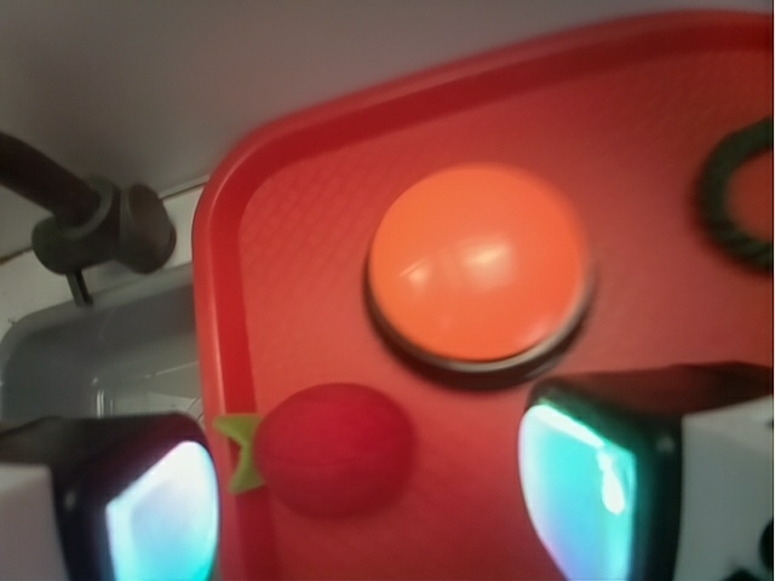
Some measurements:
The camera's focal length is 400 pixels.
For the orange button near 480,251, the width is 7.2 centimetres.
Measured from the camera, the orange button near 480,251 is 13.1 centimetres away.
